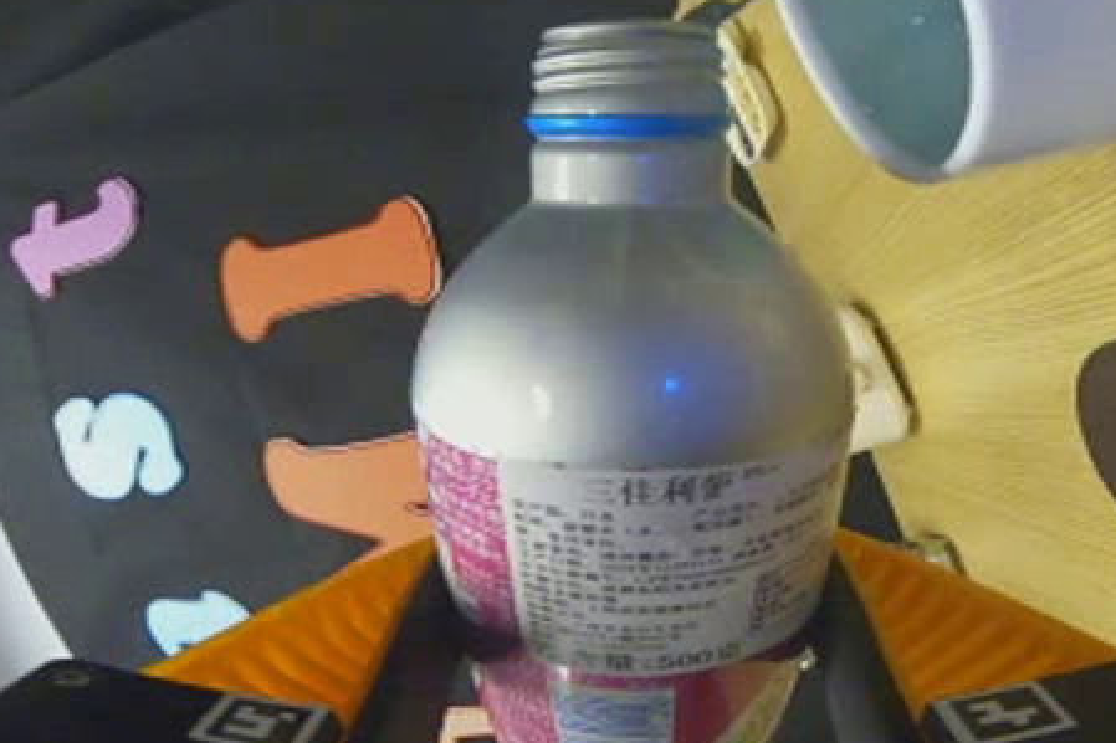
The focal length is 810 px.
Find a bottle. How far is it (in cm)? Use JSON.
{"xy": [637, 364], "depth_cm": 9.3}
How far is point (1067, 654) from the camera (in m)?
0.083
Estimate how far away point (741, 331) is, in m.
0.097
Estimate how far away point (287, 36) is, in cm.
94.0
